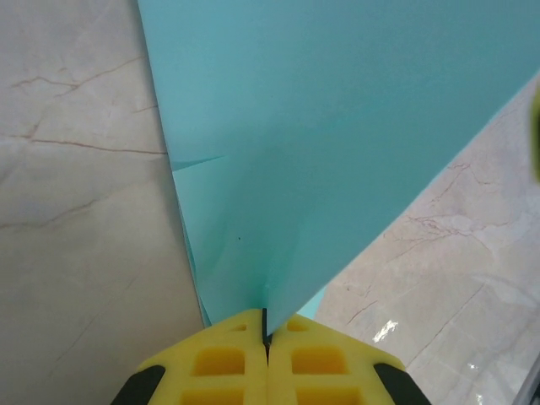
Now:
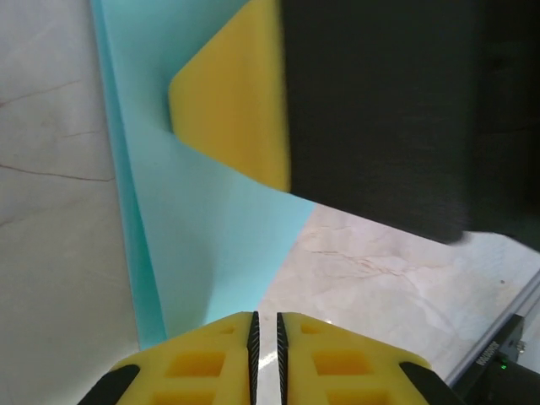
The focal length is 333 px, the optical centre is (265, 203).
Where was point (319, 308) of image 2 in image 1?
[397, 275]
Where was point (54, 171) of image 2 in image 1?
[129, 147]
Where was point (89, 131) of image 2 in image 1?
[154, 105]
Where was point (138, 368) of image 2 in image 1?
on the gripper
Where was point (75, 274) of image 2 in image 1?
[162, 251]
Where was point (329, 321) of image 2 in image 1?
[409, 289]
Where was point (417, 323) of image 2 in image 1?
[497, 287]
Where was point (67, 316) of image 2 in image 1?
[162, 296]
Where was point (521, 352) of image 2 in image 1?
out of view
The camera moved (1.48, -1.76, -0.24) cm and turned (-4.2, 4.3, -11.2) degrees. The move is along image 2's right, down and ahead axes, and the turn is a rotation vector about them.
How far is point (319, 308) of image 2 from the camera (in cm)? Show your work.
Match in image 1: (397, 275)
Lens distortion: small
Corrected for the turn = (397, 275) rotated by (4.2, -4.3, 11.2) degrees = (354, 269)
Shift in y = 269 − 308 = -39 px
Pixels from centre = 269 − 203 = 66 px
Depth = (focal length × move down − pixels from centre × move ahead) / shift = (333 × (-1.76) − 66 × (-0.24)) / (-39) = (-586.08 − (-15.84)) / (-39) = -570.24 / (-39) = 14.6 cm
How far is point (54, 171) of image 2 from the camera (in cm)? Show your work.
Match in image 1: (129, 147)
Lens distortion: small
Corrected for the turn = (129, 147) rotated by (4.2, -4.3, 11.2) degrees = (113, 90)
Shift in y = 90 − 171 = -81 px
Pixels from centre = 90 − 203 = -113 px
Depth = (focal length × move down − pixels from centre × move ahead) / shift = (333 × (-1.76) − (-113) × (-0.24)) / (-81) = (-586.08 − 27.12) / (-81) = -613.2 / (-81) = 7.6 cm
